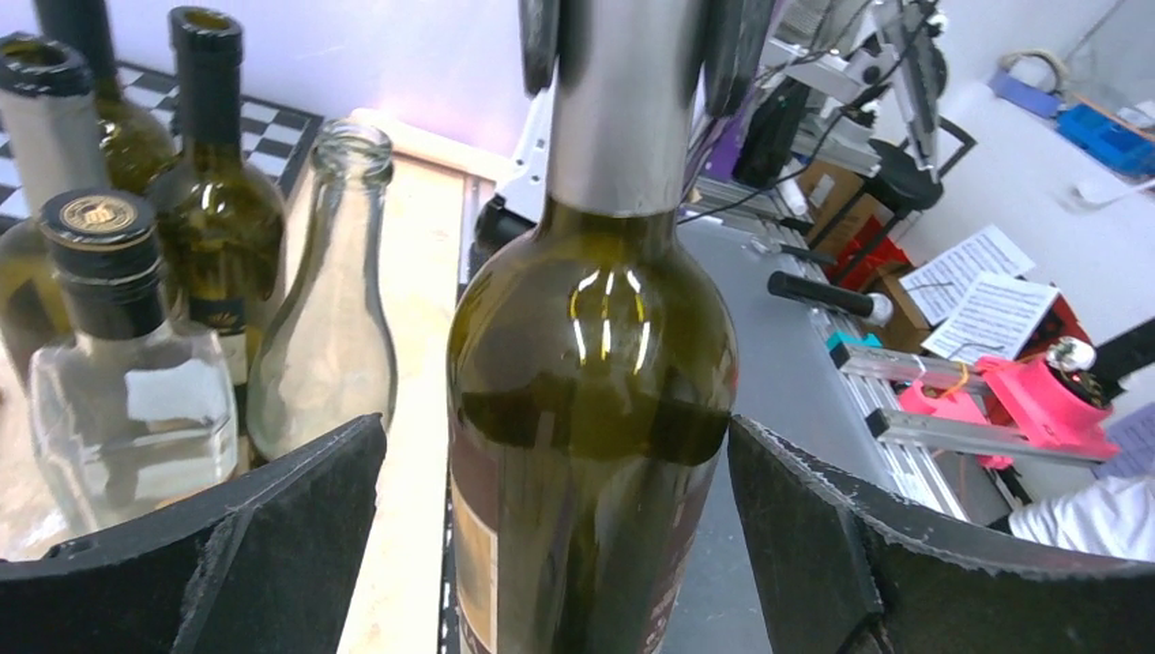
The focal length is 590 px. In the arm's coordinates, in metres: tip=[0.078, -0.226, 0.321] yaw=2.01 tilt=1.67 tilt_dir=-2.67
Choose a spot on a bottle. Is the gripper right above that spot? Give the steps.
Bottle: at (593, 409)
Spot straight below the gripper: (555, 428)
Error right in the image ~ -0.001 m
Error up in the image ~ -0.019 m, after correcting for the viewing angle (in raw pixels, the point is above the landing spot)
Image right, in the arm's axes = (cos(yaw), sin(yaw)) = (cos(2.01), sin(2.01)) = (-0.425, 0.905)
Image up, in the arm's axes = (-sin(yaw), cos(yaw)) = (-0.905, -0.425)
Move = error right * image right + error up * image up = -0.001 * (-0.425, 0.905) + (-0.019) * (-0.905, -0.425) = (0.018, 0.007) m
Goal = tip + move = (0.078, -0.226) + (0.018, 0.007) = (0.096, -0.219) m
Length of the move = sqrt(0.018**2 + 0.007**2) = 0.019 m
Lined up (within 0.02 m)? 0.019 < 0.02, so yes
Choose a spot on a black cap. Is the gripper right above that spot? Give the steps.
Black cap: at (105, 262)
Spot straight below the gripper: (555, 428)
Error right in the image ~ -0.141 m
Error up in the image ~ 0.060 m
Image right, in the arm's axes = (cos(yaw), sin(yaw)) = (cos(2.01), sin(2.01)) = (-0.425, 0.905)
Image up, in the arm's axes = (-sin(yaw), cos(yaw)) = (-0.905, -0.425)
Move = error right * image right + error up * image up = -0.141 * (-0.425, 0.905) + 0.060 * (-0.905, -0.425) = (0.006, -0.153) m
Goal = tip + move = (0.078, -0.226) + (0.006, -0.153) = (0.084, -0.379) m
Length of the move = sqrt(0.006**2 + (-0.153)**2) = 0.153 m
Lined up (within 0.02 m)? 0.153 >= 0.02, so no
